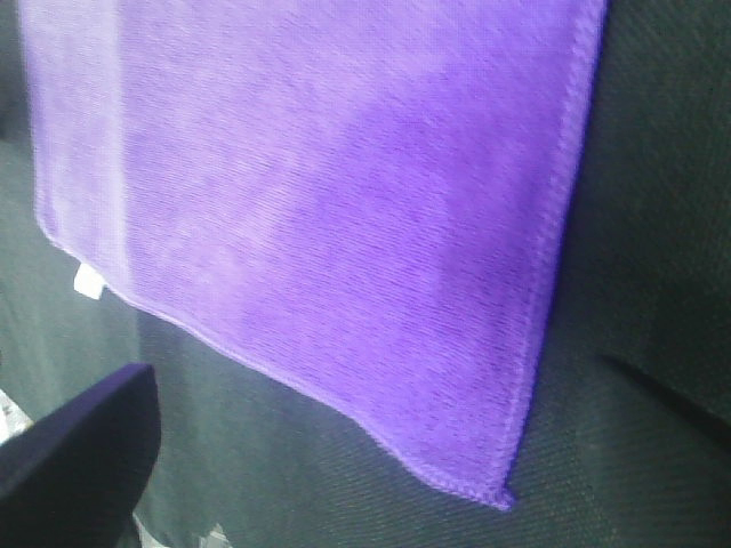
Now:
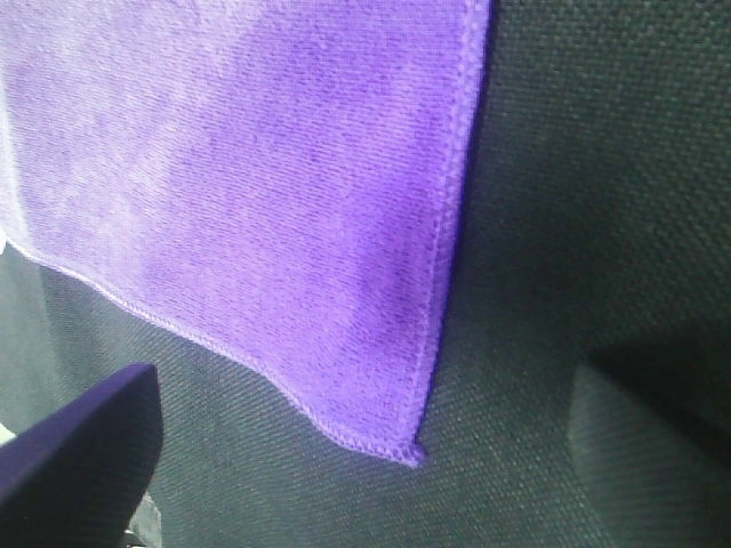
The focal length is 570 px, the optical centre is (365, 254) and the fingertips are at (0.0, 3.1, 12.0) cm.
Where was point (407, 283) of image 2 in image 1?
[502, 333]
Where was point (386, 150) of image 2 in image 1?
[487, 213]
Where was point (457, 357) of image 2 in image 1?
[550, 404]
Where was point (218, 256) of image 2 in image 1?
[314, 305]
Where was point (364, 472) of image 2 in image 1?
[451, 515]
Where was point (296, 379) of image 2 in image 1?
[387, 422]
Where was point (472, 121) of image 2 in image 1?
[571, 190]
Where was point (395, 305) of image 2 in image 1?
[490, 353]
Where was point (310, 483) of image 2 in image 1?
[393, 525]
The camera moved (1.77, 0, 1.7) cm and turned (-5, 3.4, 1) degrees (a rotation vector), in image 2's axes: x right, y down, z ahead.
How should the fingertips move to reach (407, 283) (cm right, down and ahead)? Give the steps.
Match in image 1: (502, 333)
Lens distortion: small
Without the rotation = (502, 333) rotated by (5, -3.4, -1) degrees = (467, 280)
Parallax in x = 467 − 407 = 60 px
Pixels from centre = 467 − 365 = 102 px
Depth = (focal length × move right − pixels from centre × move ahead) ÷ parallax = (570 × 1.77 − 102 × 1.7) ÷ 60 = (1008.9 − 173.4) ÷ 60 = 835.5 ÷ 60 = 13.9 cm
Right of the camera = (x − centre x) × depth ÷ focal length = (407 − 365) × 13.9 ÷ 570 = 1.0 cm
Down from the camera = (y − centre y) × depth ÷ focal length = (283 − 254) × 13.9 ÷ 570 = 0.7 cm
From the fingertips = (right, down, depth) − fingertips = (1.0, 0.7, 13.9) − (0.0, 3.1, 12.0) = (1.0, -2.4, 1.9) cm
Would closing now pinch that exact spot? no
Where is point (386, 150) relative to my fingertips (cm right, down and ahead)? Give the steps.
Match in image 1: (487, 213)
Lens distortion: small
Without the rotation = (487, 213) rotated by (5, -3.4, -1) degrees = (452, 161)
Parallax in x = 452 − 386 = 66 px
Pixels from centre = 452 − 365 = 87 px
Depth = (focal length × move right − pixels from centre × move ahead) ÷ parallax = (570 × 1.77 − 87 × 1.7) ÷ 66 = (1008.9 − 147.9) ÷ 66 = 861 ÷ 66 = 13.0 cm
Right of the camera = (x − centre x) × depth ÷ focal length = (386 − 365) × 13.0 ÷ 570 = 0.5 cm
Down from the camera = (y − centre y) × depth ÷ focal length = (150 − 254) × 13.0 ÷ 570 = -2.4 cm
From the fingertips = (right, down, depth) − fingertips = (0.5, -2.4, 13.0) − (0.0, 3.1, 12.0) = (0.5, -5.5, 1.0) cm
Would closing now pinch that exact spot? no
